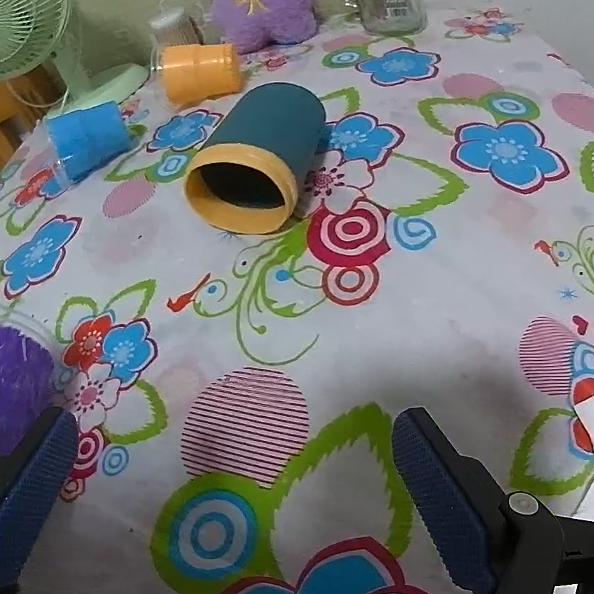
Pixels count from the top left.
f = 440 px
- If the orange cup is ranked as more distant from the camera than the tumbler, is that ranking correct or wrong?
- Correct.
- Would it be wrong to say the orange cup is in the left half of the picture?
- No.
